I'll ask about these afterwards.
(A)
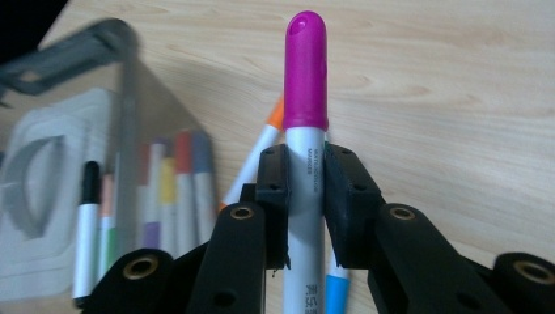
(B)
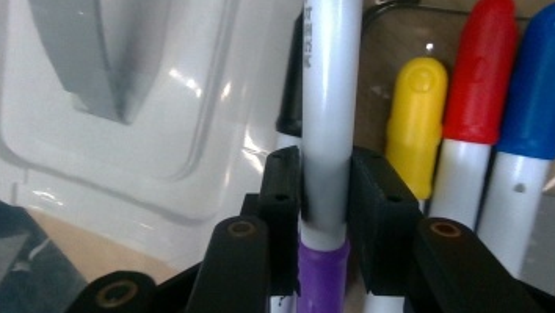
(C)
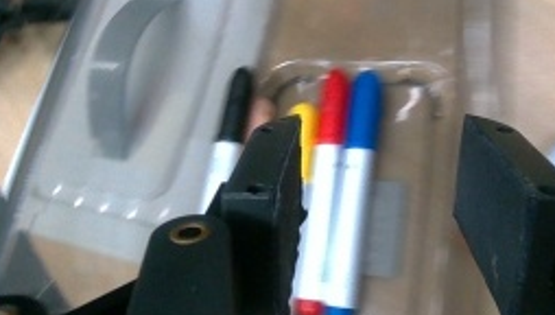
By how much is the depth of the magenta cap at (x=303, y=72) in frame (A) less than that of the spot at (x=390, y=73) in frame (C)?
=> 6.9 inches
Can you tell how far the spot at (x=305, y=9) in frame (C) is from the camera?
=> 12.4 inches
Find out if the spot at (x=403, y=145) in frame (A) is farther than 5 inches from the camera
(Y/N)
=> Y
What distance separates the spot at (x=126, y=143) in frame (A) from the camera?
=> 5.9 inches
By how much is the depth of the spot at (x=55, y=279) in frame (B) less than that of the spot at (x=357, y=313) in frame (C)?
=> 2.2 inches
